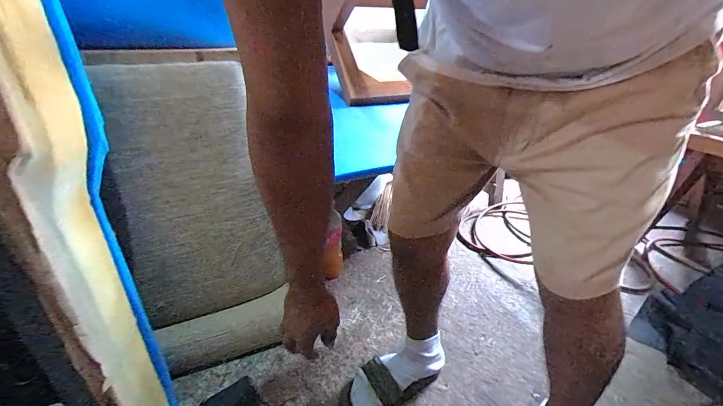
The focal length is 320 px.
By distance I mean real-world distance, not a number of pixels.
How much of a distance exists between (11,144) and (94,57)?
7.73 inches

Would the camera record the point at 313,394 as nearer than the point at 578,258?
No

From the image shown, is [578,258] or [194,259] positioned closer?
[578,258]

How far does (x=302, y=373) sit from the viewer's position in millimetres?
747

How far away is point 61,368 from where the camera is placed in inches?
15.26

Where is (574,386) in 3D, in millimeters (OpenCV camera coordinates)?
(348, 301, 518)

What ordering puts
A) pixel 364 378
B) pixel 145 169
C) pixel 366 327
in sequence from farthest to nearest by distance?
pixel 366 327 > pixel 364 378 > pixel 145 169

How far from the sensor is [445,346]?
809 mm

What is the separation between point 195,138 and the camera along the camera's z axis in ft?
1.860

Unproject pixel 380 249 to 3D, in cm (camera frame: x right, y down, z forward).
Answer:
(6.6, 16.4, 111.7)

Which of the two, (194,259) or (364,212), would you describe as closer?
(194,259)

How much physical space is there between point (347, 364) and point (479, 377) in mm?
314

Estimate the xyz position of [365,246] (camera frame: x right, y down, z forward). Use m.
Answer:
(0.016, 0.155, 1.130)

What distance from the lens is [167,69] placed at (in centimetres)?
52.0

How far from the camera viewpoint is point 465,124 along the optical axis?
0.442 metres

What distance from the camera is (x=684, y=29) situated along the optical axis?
312 mm

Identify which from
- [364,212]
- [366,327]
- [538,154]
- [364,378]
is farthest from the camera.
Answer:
[364,212]

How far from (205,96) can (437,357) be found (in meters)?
0.719

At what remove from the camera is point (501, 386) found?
73.2cm

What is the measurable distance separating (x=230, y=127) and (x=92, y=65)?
203mm

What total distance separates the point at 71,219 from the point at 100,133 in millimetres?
128

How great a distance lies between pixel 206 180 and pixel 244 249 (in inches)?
7.02

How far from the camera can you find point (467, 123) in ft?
1.446
